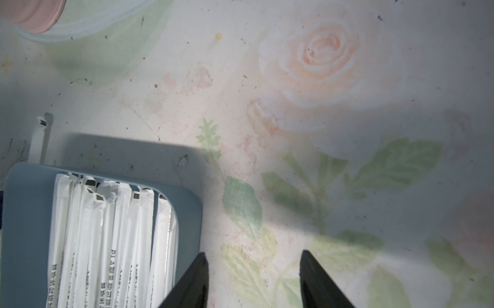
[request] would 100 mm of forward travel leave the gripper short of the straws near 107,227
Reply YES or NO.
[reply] NO
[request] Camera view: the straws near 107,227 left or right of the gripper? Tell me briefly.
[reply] Going by the photo, left.
